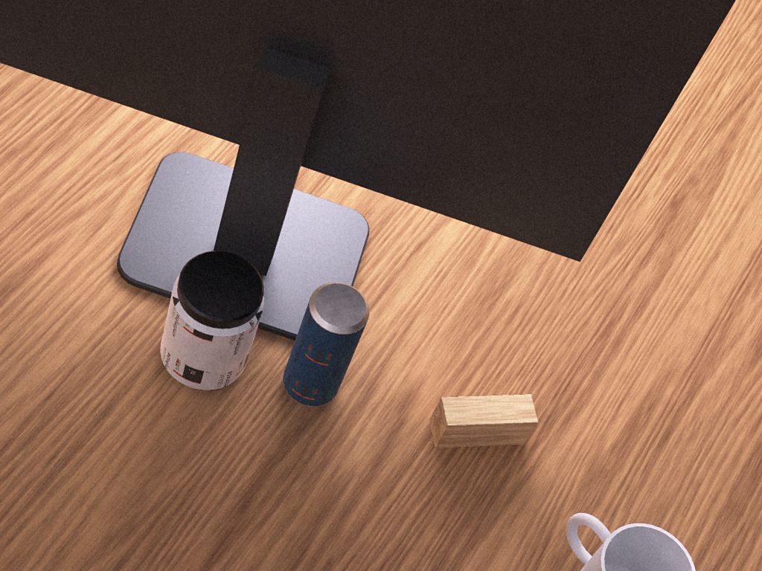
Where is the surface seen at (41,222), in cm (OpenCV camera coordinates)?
(-32.2, -6.0, 141.7)

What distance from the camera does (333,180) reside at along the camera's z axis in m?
1.530

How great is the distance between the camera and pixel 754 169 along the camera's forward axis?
5.524 ft

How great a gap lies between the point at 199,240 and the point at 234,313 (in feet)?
0.613

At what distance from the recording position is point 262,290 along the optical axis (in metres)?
1.290

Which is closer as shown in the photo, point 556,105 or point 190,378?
point 556,105

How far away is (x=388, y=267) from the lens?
148.4cm

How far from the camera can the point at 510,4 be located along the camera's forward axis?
1.135 m

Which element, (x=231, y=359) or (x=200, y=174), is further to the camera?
(x=200, y=174)

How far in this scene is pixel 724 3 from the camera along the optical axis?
1.087 meters

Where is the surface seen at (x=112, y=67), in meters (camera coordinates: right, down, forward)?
(-0.232, -0.189, 1.292)

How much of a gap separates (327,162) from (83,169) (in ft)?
0.925

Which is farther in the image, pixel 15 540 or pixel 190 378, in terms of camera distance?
pixel 190 378

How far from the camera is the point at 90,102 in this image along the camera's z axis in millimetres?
1513

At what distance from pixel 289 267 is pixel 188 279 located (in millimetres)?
183

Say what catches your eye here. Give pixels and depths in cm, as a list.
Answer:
- mug (629, 547): 132.1 cm
- block (483, 421): 135.6 cm

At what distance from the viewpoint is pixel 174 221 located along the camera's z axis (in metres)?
1.442

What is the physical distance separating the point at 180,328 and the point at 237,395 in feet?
0.342
